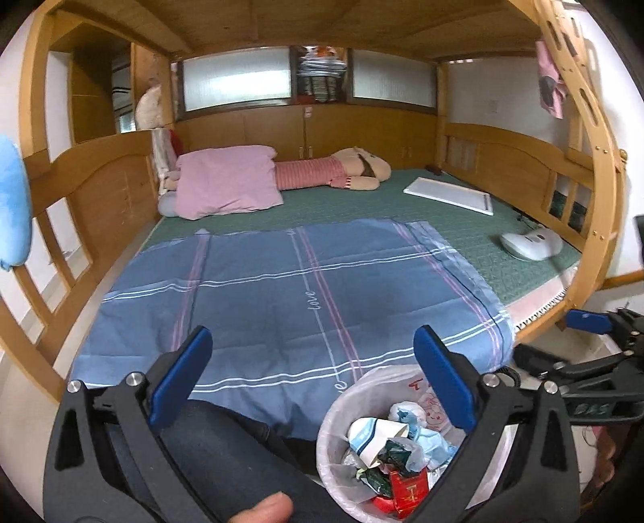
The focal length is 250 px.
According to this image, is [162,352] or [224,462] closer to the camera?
[224,462]

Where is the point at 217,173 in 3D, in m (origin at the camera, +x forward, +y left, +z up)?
(1.068, 0.451, 0.404)

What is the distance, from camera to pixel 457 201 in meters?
1.133

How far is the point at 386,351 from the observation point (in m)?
0.434

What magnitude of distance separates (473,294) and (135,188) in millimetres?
1297

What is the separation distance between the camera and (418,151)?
66.66 inches

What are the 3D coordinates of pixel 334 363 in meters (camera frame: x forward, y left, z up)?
(0.418, -0.040, -0.189)

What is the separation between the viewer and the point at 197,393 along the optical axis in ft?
1.163

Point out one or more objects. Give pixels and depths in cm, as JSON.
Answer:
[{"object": "flat white board", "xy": [449, 195], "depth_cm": 121.3}, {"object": "blue plaid sheet", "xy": [302, 290], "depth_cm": 60.1}, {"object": "pink pillow", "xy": [228, 181], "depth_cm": 106.3}, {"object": "paper cup", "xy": [372, 437], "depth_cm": 31.8}, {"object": "green mattress", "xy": [463, 225], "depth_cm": 89.8}, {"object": "striped plush toy", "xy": [342, 173], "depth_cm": 130.1}]

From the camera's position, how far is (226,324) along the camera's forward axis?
19.81 inches

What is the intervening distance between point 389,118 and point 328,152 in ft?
1.755

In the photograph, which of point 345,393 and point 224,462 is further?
point 345,393

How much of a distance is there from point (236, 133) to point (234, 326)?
135.0 cm

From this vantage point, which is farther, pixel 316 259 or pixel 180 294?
pixel 316 259

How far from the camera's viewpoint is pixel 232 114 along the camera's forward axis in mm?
1329

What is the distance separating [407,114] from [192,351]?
1968mm

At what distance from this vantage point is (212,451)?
0.193 metres

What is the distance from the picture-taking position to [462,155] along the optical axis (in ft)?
4.759
